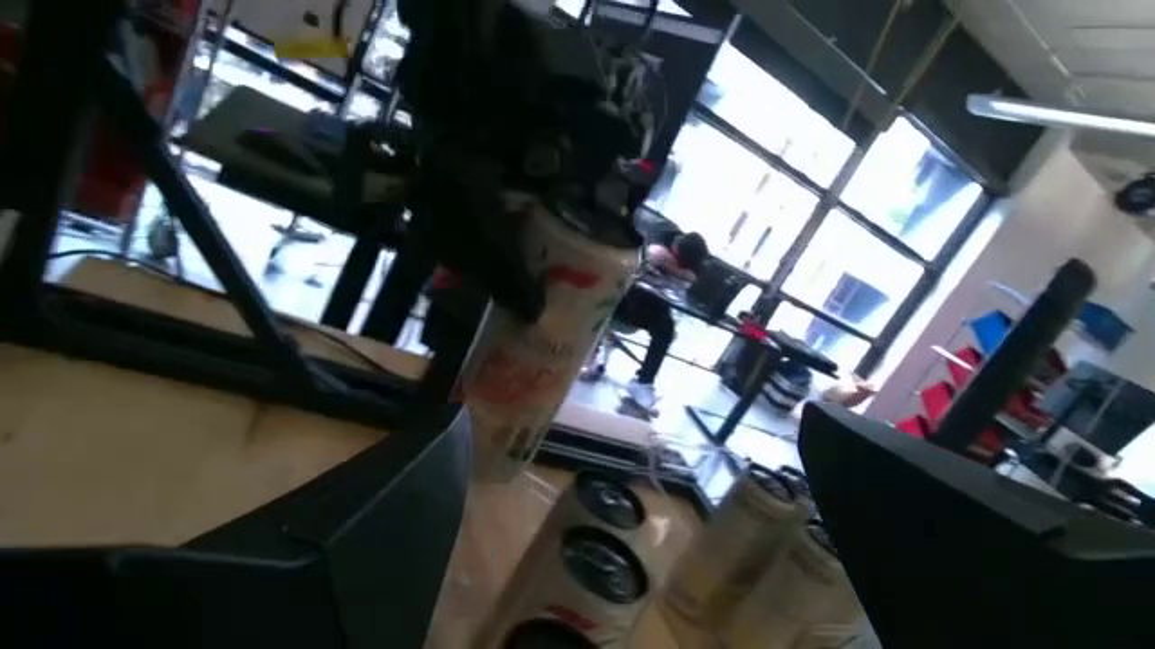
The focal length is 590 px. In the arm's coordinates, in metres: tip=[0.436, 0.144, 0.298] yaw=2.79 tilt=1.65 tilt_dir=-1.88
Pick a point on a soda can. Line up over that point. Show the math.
Soda can: pixel (583, 588)
Spot straight below the gripper: below the picture
Error right in the picture ≈ 0.060 m
Error up in the picture ≈ 0.144 m
Picture right, in the arm's axes = (cos(yaw), sin(yaw)) = (cos(2.79), sin(2.79)) = (-0.939, 0.344)
Picture up, in the arm's axes = (-sin(yaw), cos(yaw)) = (-0.344, -0.939)
Move = error right × picture right + error up × picture up = 0.060 × (-0.939, 0.344) + 0.144 × (-0.344, -0.939) = (-0.106, -0.115) m
Goal = tip + move = (0.436, 0.144) + (-0.106, -0.115) = (0.330, 0.029) m
Distance to move = √((-0.106)² + (-0.115)²) = 0.156 m
Lined up before moving (within 0.02 m)? 0.156 ≥ 0.02, so no
